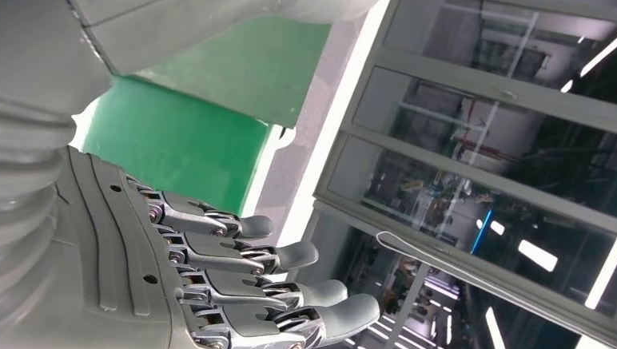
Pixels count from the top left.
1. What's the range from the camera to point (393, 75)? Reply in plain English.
The depth of point (393, 75) is 2.86 m.
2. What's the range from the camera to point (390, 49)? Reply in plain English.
The depth of point (390, 49) is 2.88 m.
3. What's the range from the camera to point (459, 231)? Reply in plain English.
The depth of point (459, 231) is 2.59 m.
